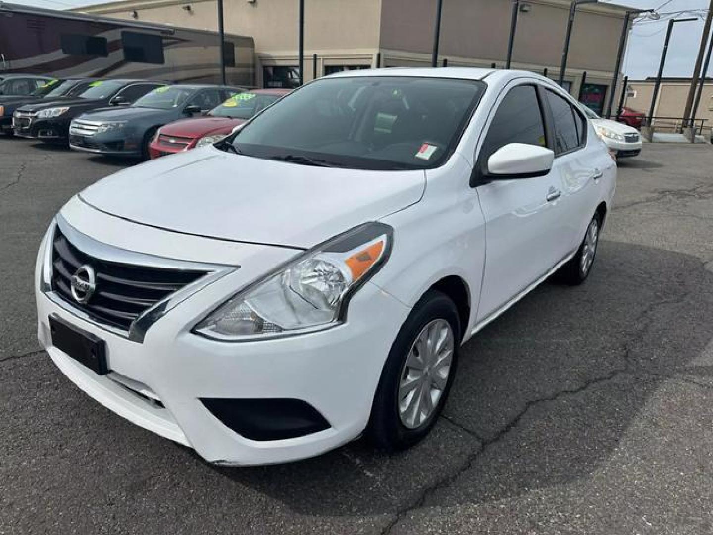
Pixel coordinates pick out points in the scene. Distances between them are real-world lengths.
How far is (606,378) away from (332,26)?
24.7m

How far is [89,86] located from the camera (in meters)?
12.8

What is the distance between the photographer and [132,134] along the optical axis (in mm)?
9289

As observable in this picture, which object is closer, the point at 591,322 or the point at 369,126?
the point at 369,126

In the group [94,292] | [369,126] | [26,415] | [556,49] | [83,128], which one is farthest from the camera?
[556,49]

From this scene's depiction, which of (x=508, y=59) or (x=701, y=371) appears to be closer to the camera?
(x=701, y=371)

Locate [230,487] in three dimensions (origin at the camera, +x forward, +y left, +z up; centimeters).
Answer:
(216, 50, -88)

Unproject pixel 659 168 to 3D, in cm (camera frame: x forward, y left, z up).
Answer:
(1354, -761, 249)

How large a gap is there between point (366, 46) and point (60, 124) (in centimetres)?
1590

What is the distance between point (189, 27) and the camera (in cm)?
2922

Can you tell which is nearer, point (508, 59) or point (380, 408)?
point (380, 408)

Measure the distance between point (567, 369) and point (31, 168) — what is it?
8.98 metres

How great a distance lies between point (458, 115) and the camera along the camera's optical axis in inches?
111

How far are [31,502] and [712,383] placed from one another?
3499 millimetres

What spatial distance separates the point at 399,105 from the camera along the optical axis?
10.1ft

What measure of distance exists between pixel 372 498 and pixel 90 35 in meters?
20.2

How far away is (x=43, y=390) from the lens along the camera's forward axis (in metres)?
2.73

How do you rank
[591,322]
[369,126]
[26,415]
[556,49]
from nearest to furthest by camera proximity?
1. [26,415]
2. [369,126]
3. [591,322]
4. [556,49]

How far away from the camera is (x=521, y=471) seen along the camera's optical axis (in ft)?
7.64

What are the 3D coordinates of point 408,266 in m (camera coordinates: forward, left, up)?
(2.07, -0.20, 0.00)

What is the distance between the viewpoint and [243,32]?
91.4ft

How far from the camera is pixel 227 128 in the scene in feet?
26.1

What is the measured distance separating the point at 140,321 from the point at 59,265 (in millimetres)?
685
